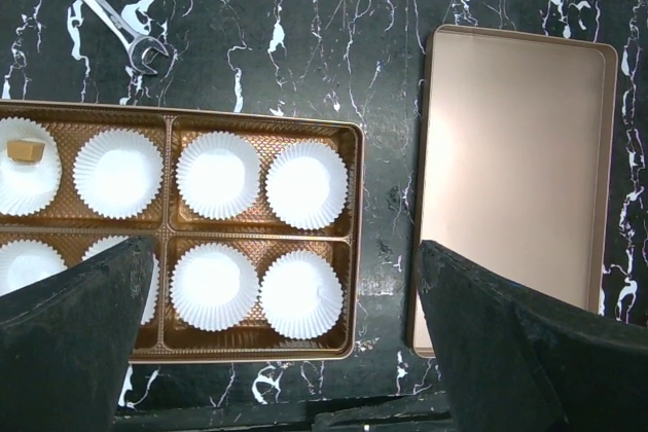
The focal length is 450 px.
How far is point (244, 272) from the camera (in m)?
0.384
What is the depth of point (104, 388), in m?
0.113
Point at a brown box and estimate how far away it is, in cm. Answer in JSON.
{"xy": [65, 224], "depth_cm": 36.7}
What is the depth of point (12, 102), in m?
0.330
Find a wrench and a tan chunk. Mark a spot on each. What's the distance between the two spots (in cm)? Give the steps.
Wrench: pixel (141, 44), depth ≈ 39.4 cm
Tan chunk: pixel (23, 150), depth ≈ 36.0 cm
Gap in the image plane ≈ 13.0 cm
Depth gap = 39.4 − 36.0 = 3.4 cm
Distance = √(gap in the image plane² + depth gap²) = √(13.0² + 3.4²) = 13.4 cm
